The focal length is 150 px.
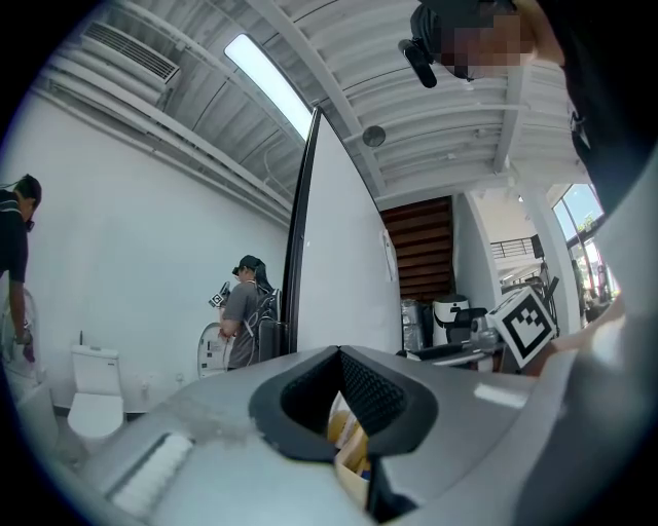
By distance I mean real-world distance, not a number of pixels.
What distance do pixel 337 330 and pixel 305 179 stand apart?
0.267m

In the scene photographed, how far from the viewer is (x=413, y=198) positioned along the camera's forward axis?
182.0 cm

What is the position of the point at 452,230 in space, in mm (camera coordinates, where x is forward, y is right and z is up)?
(2132, 1987, 576)

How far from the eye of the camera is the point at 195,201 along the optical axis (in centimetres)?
135.6

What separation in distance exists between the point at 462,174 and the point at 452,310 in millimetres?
1873

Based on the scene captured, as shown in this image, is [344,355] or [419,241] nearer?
[344,355]

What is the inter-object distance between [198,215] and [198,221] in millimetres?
75

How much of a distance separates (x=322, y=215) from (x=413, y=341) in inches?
106.96

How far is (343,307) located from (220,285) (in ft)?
5.812

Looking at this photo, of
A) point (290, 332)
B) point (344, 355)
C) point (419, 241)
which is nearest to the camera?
point (344, 355)

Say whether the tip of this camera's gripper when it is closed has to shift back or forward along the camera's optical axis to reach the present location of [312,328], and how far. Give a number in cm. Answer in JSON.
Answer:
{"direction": "forward", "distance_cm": 9.2}

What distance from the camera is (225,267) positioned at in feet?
5.300

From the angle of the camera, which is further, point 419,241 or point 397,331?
point 419,241

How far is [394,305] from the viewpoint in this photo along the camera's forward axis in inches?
34.85

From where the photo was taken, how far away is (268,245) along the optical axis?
2.221 metres

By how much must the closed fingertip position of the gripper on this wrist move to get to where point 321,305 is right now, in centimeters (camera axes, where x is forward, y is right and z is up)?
(12.2, -2.4, -0.8)

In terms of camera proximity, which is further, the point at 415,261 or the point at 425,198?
the point at 415,261

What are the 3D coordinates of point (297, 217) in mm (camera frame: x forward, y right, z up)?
(207, -47, 67)

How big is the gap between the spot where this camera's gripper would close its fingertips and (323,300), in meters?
0.130

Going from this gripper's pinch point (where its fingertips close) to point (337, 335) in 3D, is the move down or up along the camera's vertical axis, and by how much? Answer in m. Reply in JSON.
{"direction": "down", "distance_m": 0.072}

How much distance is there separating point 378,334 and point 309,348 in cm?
40.5

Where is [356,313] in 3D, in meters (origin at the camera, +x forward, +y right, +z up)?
(0.356, 0.058, -0.115)

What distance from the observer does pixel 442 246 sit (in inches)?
90.61

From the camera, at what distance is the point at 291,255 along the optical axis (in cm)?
19.0

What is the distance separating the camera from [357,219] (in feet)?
1.515

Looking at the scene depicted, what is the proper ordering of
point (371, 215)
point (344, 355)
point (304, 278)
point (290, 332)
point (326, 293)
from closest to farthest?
point (344, 355), point (290, 332), point (304, 278), point (326, 293), point (371, 215)

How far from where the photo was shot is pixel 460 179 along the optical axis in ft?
4.754
